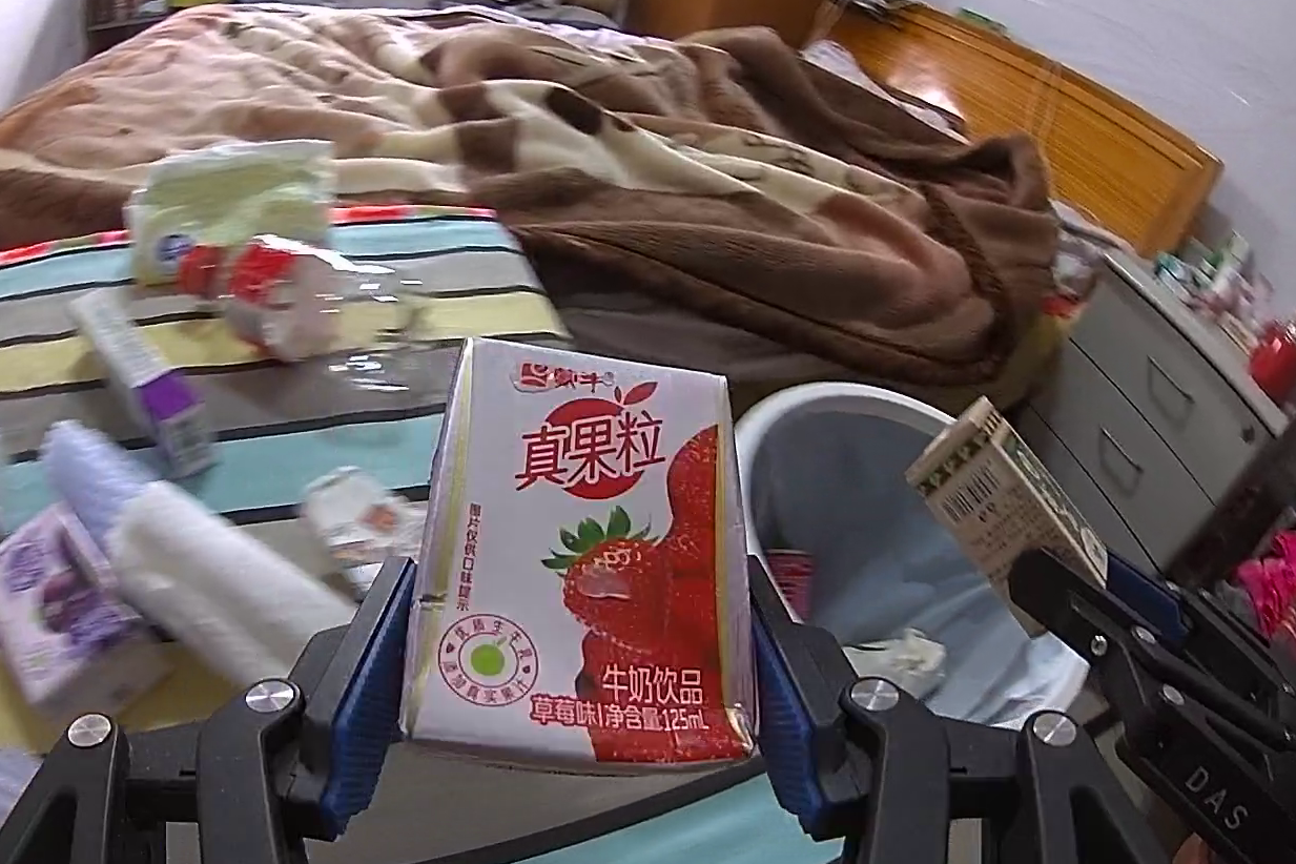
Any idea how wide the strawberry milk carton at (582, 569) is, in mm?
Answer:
50 millimeters or so.
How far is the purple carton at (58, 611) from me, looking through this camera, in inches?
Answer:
Around 6 inches.
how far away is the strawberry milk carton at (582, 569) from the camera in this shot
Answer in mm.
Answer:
Estimated at 94 millimeters.
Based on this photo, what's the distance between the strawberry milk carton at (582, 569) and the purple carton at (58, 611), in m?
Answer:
Somewhere around 0.19 meters.
